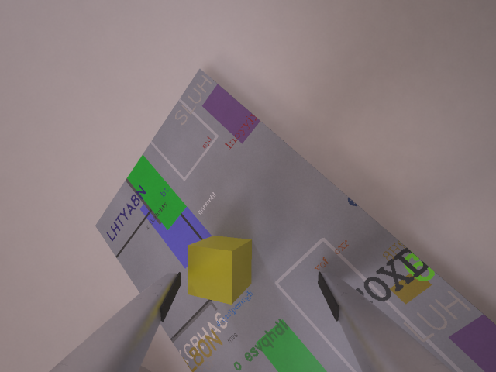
(1) Distance and direction, both horizontal and vertical, from the gripper's aim to the spot at column 401, row 12? I need it in metres. Round it.
Solution: Right: 0.08 m / up: 0.14 m.
(2) Is the tool tip left of the book located at column 292, row 242? Return a boolean.
Solution: True
(3) Straight-line distance, gripper fingertips to the block located at column 219, row 268? I need it in metres. Round it.
Solution: 0.02 m.
